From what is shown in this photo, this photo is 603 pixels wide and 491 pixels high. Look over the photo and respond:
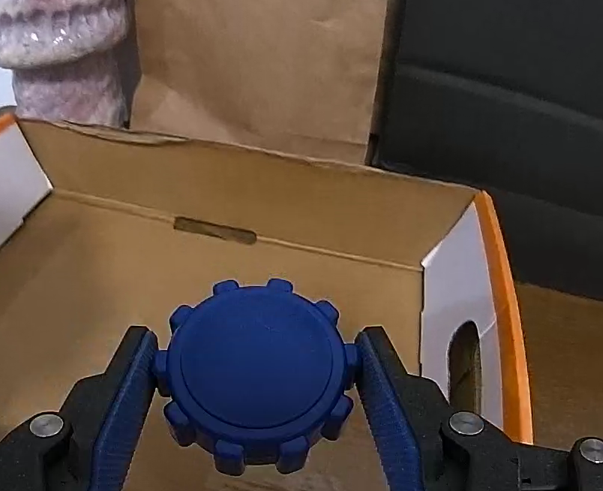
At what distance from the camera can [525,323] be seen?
27.0cm

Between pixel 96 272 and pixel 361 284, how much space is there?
0.534ft

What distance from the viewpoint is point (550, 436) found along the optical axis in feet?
0.683

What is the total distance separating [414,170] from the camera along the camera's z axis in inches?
10.77

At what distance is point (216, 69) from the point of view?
1.016ft

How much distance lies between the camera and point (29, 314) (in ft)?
0.753

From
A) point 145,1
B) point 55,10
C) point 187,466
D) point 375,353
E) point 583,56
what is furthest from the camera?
point 145,1

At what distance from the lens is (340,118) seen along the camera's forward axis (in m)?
0.303

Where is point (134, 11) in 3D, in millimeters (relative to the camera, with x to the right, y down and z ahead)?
(-134, -191, 324)

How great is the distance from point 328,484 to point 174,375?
0.396 ft

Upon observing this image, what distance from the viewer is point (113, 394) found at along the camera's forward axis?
82 millimetres

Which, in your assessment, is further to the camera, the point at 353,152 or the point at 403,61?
the point at 353,152

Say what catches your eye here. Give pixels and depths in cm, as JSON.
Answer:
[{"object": "box", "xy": [232, 230], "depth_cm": 30.0}, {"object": "blue gear-shaped lid", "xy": [257, 372], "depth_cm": 10.3}]

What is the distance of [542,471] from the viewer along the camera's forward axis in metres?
0.068

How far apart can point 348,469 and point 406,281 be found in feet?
0.422

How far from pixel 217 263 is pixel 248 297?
171mm

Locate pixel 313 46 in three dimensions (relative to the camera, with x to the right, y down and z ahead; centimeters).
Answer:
(1.0, -12.8, 27.9)

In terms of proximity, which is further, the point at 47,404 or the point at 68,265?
the point at 68,265
